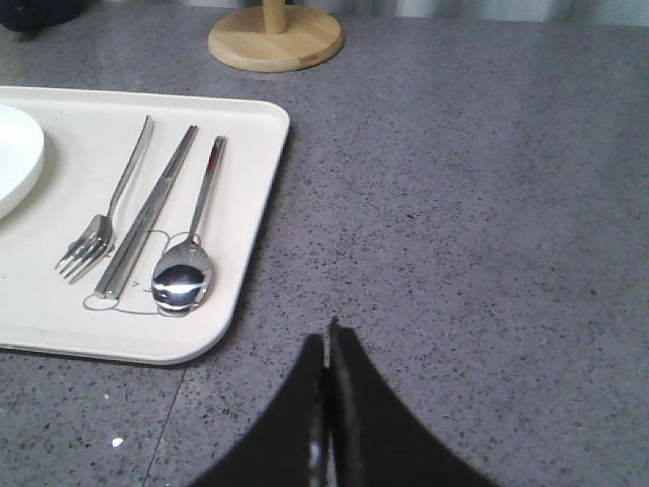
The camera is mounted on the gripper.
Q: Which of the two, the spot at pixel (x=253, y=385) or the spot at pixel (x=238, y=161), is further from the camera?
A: spot at pixel (x=238, y=161)
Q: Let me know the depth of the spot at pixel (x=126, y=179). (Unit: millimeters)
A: 385
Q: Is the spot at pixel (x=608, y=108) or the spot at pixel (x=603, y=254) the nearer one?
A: spot at pixel (x=603, y=254)
